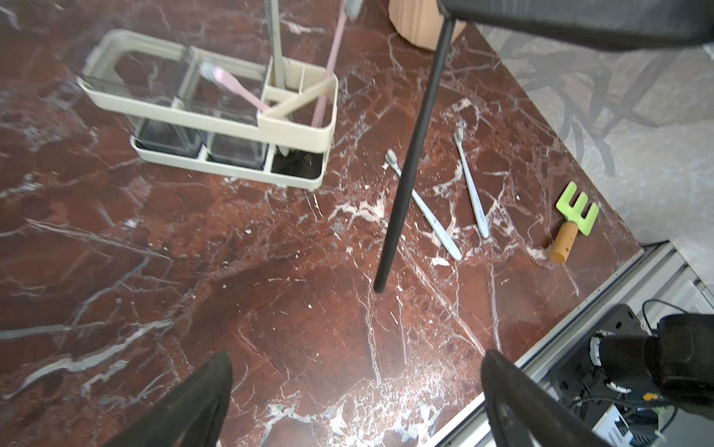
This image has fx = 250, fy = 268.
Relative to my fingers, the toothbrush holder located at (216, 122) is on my left.
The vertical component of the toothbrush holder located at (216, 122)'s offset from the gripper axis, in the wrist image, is 5.9 cm up.
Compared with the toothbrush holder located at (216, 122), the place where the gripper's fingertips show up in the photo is lower.
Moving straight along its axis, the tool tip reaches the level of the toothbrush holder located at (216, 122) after 19.5 cm.
